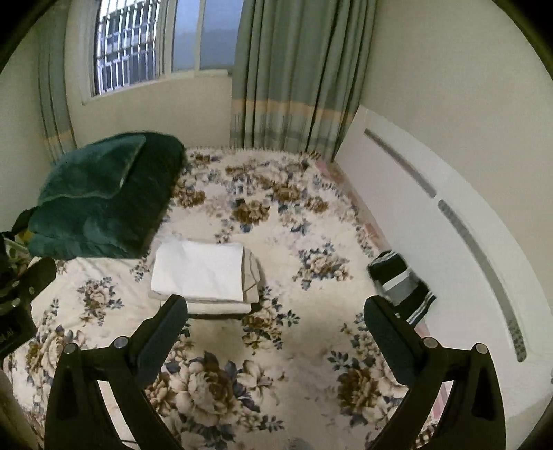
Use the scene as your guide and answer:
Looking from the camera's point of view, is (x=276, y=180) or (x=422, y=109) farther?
(x=276, y=180)

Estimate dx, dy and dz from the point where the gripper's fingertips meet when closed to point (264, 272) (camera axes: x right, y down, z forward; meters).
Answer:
(-0.042, 0.119, 0.756)

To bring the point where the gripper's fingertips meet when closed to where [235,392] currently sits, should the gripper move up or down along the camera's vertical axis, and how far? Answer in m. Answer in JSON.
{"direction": "down", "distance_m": 0.460}

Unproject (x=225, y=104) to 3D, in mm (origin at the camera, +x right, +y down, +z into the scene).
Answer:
(-415, -1114, 1515)

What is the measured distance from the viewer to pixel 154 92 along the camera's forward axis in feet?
4.295

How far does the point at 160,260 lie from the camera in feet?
2.152

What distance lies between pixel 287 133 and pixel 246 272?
139.7 centimetres

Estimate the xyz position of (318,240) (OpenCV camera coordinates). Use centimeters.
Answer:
(22.6, 2.3, 105.7)

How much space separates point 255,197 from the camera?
1.238 m

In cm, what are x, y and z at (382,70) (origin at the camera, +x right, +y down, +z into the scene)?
(79.4, -121.5, 104.8)

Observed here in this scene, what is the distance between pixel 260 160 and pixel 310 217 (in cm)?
66.0

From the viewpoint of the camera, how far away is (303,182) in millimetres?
1429

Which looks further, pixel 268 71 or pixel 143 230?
pixel 268 71

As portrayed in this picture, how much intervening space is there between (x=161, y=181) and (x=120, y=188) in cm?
25.8

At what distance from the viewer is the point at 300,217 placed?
116.8 centimetres

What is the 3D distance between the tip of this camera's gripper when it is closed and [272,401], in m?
0.622

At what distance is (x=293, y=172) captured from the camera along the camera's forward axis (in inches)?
58.73

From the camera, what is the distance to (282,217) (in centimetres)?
114.7

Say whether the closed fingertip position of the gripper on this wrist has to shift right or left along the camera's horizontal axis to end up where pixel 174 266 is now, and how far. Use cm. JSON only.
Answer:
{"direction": "left", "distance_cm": 34.4}

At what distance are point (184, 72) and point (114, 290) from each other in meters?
1.832

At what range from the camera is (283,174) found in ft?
4.768

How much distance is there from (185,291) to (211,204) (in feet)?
2.077

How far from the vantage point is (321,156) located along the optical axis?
5.938ft

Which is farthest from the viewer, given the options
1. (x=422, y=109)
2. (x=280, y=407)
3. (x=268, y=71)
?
(x=268, y=71)

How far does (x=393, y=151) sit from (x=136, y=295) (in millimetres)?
1566

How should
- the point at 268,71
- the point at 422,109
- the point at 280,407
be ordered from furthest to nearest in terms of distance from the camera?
the point at 268,71 → the point at 422,109 → the point at 280,407

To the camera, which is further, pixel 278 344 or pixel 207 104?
pixel 207 104
